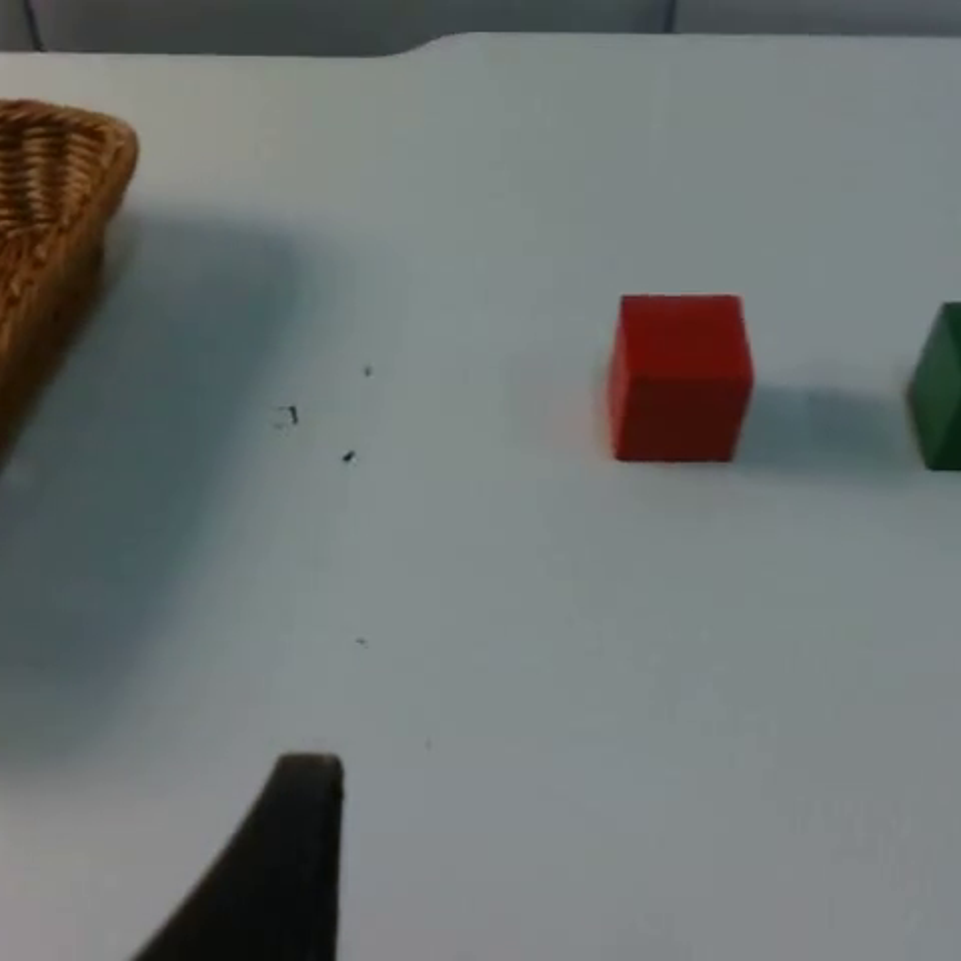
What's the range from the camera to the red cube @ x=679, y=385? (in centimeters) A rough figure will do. 48 cm
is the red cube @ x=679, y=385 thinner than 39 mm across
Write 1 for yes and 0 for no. 0
